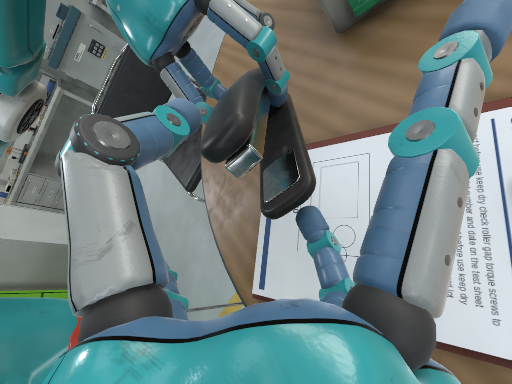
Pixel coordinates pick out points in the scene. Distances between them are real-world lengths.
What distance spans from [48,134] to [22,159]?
2.027 ft

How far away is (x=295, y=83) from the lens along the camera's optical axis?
1.351ft

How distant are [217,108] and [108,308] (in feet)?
0.378

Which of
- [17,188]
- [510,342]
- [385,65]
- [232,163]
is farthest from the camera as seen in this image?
[17,188]

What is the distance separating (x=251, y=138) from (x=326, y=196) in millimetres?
207

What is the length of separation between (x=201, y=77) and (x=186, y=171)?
0.898m

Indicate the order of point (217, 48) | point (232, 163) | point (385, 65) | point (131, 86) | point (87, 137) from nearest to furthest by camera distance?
1. point (87, 137)
2. point (232, 163)
3. point (385, 65)
4. point (131, 86)
5. point (217, 48)

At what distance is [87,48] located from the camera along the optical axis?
9.042 ft

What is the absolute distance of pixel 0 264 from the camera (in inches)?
67.37

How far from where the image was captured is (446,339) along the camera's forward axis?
0.658 feet

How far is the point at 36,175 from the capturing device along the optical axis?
3180mm

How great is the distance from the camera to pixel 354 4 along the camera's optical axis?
0.328 metres

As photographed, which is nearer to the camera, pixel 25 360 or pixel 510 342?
pixel 510 342

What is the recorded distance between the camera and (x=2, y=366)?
0.303 meters

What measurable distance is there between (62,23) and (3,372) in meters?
3.670

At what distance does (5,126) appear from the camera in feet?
0.988

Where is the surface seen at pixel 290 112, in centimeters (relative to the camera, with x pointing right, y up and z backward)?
(2.7, 6.3, -19.3)

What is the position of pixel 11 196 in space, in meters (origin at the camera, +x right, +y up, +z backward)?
(-3.129, -0.058, -3.124)

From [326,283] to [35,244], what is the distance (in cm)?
234.7

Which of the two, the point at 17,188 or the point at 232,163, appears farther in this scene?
the point at 17,188

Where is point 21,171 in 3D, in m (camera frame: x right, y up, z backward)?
(-2.928, 0.256, -3.048)

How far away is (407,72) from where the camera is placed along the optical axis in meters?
0.293

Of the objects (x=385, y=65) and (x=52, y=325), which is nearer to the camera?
(x=385, y=65)
